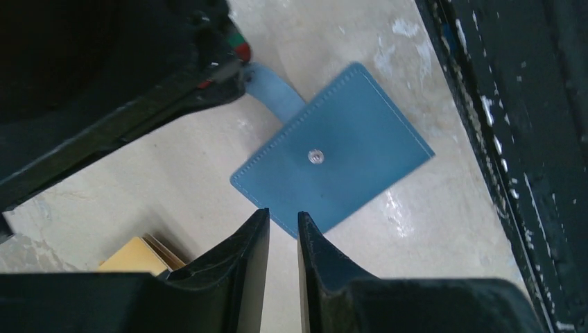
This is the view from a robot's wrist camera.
viewer distance to point (221,107) = 211 mm
estimated depth of the black base rail at (514,139) = 176 mm
point (265,181) vs point (57,252) farther = point (57,252)
farther from camera (point (541,89) vs point (404,214)) = point (404,214)
point (559,20) depth (from camera) = 152 mm
3D dist point (541,89) to the black base rail at (514,139) = 30 mm
camera-to-point (261,125) distance = 210 mm
